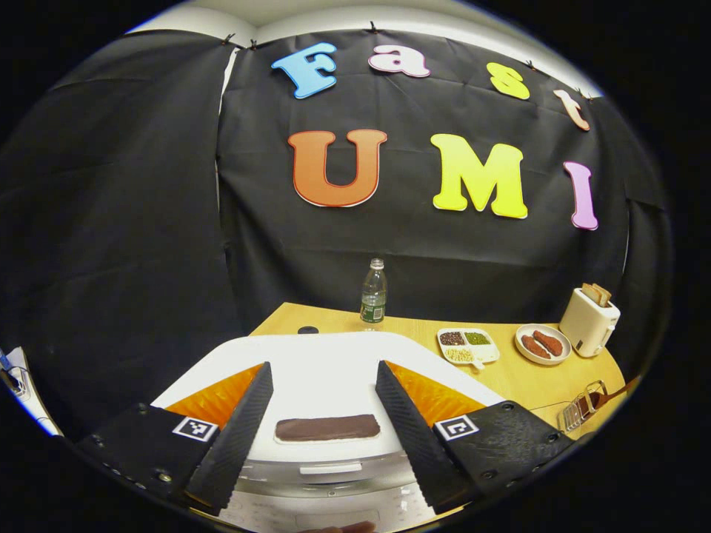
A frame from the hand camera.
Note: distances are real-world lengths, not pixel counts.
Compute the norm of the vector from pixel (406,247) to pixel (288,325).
43.7 cm
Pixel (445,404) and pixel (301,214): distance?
69.4 cm
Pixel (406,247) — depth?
71.1 cm
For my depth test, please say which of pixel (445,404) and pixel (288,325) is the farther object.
pixel (288,325)
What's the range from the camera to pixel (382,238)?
70.9 cm
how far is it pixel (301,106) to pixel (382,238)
58.4 cm
